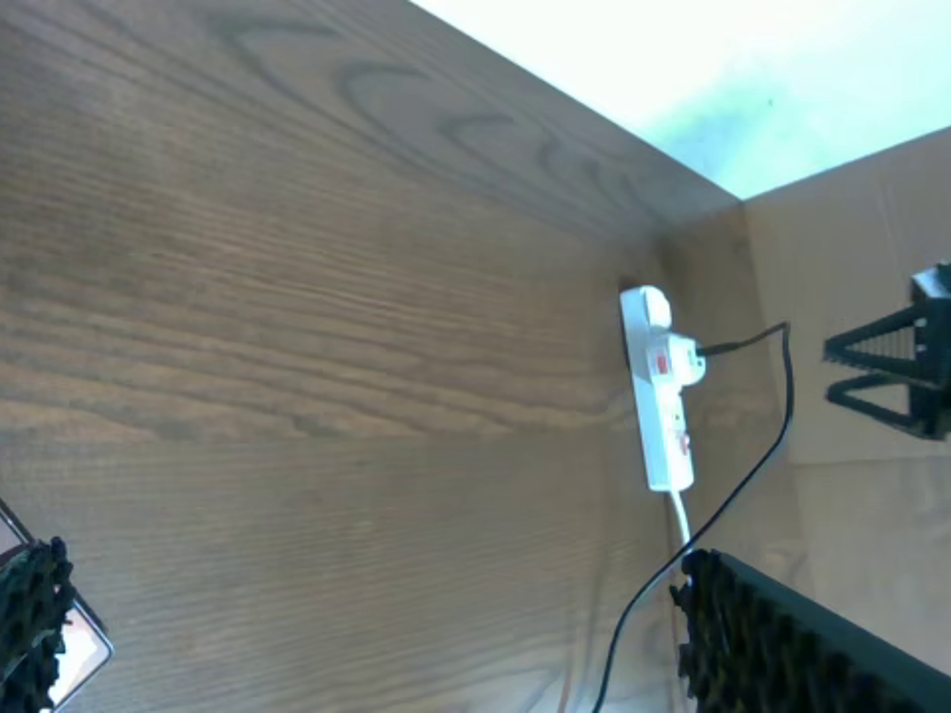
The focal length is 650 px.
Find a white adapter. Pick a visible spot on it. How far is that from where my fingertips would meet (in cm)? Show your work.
Where the fingertips would meet: pixel (384, 585), depth ≈ 9.5 cm
White adapter: pixel (666, 363), depth ≈ 62.6 cm
Ahead = object depth − fingertip depth = 62.6 − 9.5 = 53.1 cm
Right of the fingertips ≈ 26.9 cm
Down from the fingertips ≈ -2.8 cm
Total distance = √(ahead² + right² + down²) = √(53.1² + 26.9² + (-2.8)²) = 59.6 cm
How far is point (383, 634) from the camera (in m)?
0.389
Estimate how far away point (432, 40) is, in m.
0.539
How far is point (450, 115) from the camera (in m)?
0.535
